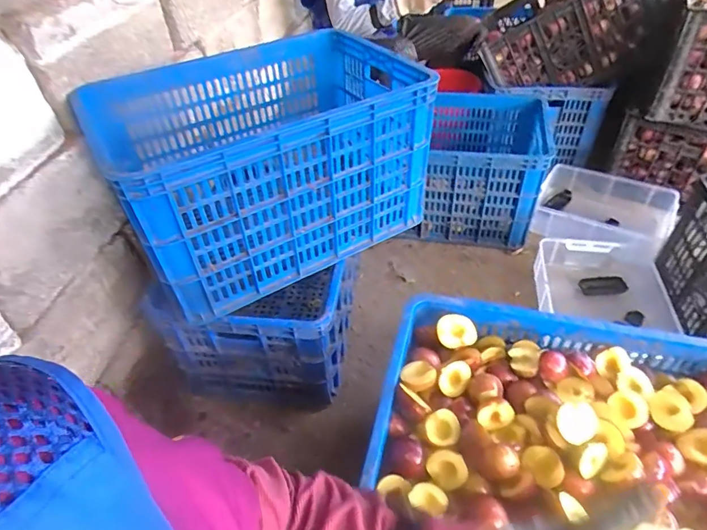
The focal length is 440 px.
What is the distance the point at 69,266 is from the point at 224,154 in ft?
1.263

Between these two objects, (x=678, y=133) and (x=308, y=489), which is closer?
(x=308, y=489)

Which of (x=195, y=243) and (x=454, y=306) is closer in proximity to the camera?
(x=195, y=243)

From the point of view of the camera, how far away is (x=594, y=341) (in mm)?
721

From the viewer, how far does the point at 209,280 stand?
2.332 ft

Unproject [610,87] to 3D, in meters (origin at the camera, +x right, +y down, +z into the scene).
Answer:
(0.685, -0.474, 1.175)

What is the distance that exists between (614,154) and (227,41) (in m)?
1.152

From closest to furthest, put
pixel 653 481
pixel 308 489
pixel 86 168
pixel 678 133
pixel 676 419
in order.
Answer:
pixel 308 489 → pixel 653 481 → pixel 676 419 → pixel 86 168 → pixel 678 133

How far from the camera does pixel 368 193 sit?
2.635 ft

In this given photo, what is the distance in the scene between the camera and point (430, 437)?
60.9 cm

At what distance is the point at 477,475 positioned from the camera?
587 mm

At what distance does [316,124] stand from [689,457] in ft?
2.266

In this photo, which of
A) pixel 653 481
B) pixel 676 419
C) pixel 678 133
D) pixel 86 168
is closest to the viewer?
pixel 653 481

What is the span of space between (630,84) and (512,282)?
62.7cm

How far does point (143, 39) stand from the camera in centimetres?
84.5

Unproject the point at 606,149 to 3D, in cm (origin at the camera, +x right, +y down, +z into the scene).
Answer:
(76.6, -35.0, 133.1)

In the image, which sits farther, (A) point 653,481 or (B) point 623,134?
(B) point 623,134

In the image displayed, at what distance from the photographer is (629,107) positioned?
121.5cm

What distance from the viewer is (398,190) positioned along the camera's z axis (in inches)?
32.23

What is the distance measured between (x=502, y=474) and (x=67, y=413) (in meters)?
0.544

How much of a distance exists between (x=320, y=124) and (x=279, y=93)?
35.4 cm

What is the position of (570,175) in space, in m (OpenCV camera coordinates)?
(0.683, -0.282, 1.386)

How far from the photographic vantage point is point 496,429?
633 millimetres
